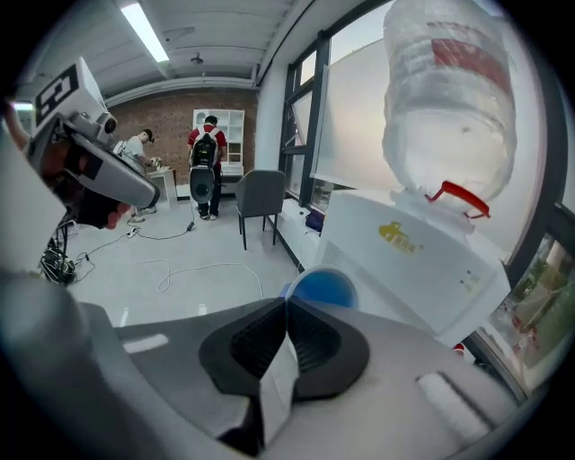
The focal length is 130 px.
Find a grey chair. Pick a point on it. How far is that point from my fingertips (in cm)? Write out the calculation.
Where the fingertips would meet: at (280, 293), depth ≈ 10.7 cm
Grey chair: at (256, 193), depth ≈ 102.4 cm
Ahead = object depth − fingertip depth = 102.4 − 10.7 = 91.7 cm
Right of the fingertips ≈ -24.8 cm
Down from the fingertips ≈ -34.1 cm
Distance = √(ahead² + right² + down²) = √(91.7² + (-24.8)² + (-34.1)²) = 100.9 cm
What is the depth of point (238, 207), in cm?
118.7
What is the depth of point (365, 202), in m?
0.18
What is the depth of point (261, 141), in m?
2.11
